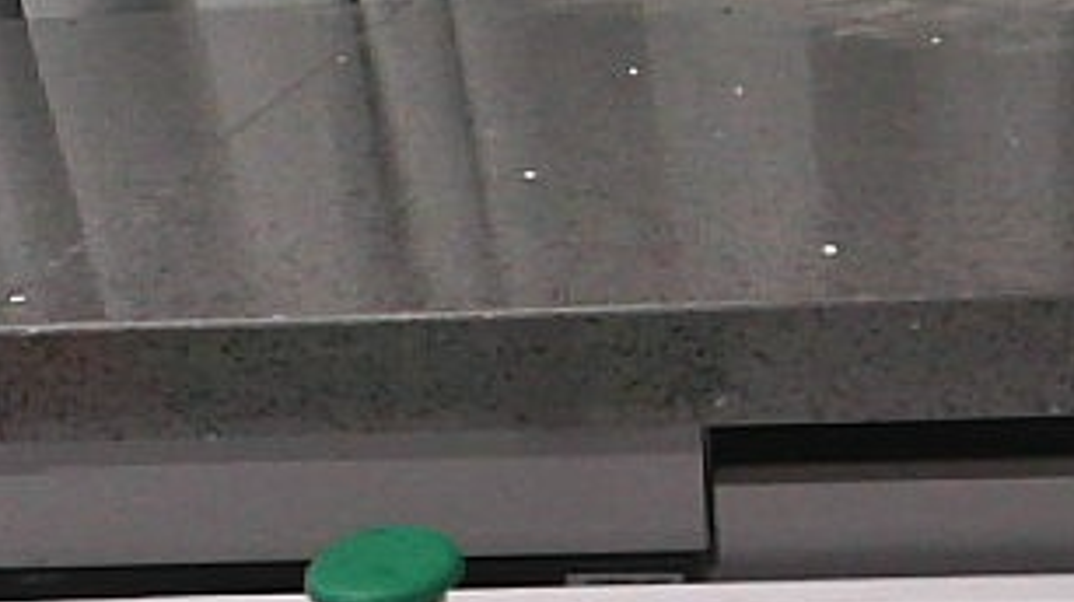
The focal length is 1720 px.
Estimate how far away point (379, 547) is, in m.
0.430
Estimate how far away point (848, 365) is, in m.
0.515
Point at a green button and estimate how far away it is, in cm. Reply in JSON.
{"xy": [393, 572], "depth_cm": 41.7}
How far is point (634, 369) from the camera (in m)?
0.522
